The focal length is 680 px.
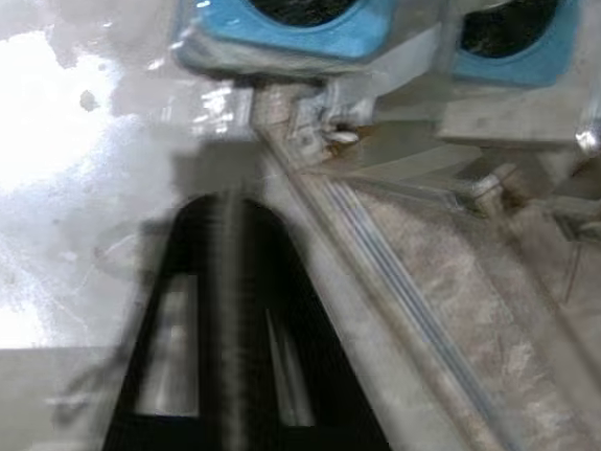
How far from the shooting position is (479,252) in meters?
0.56

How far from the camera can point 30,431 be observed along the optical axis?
1.706 ft

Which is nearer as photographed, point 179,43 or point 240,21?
point 240,21

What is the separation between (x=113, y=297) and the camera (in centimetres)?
52.8

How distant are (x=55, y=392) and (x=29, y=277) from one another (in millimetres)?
101

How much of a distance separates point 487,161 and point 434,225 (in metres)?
0.25

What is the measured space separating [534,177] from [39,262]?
38.0 centimetres

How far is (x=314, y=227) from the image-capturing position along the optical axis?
22.25 inches

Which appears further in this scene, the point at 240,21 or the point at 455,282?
the point at 455,282

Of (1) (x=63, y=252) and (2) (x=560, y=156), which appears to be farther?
(1) (x=63, y=252)

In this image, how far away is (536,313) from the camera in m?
0.59

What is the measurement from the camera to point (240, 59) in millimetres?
382

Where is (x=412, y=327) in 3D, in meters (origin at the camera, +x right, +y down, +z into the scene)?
(0.084, 0.080, 0.554)

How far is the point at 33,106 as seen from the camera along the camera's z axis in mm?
488

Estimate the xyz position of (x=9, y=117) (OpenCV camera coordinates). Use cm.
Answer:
(-22.5, -8.5, 48.3)

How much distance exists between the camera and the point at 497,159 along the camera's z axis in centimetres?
28.3

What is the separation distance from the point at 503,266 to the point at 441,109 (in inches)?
11.08
